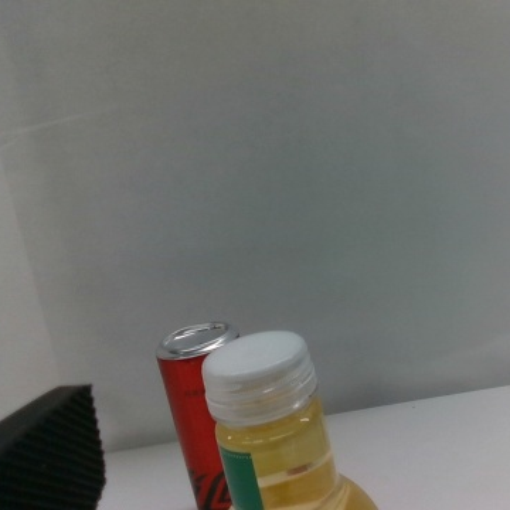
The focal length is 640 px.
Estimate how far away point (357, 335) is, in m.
0.621
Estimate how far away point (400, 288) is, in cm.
61.1
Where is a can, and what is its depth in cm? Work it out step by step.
Pixel: (194, 340)
Edge pixels: (191, 484), (199, 324)
Span in pixels = √((199 − 191)² + (484 − 324)²) = 160 px
Physical span ≈ 11.3 cm
Depth = focal length × physical span / span in pixels = 640 × 11.3 / 160 = 45.2 cm
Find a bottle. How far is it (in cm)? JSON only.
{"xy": [264, 403], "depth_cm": 21.9}
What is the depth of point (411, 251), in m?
0.602
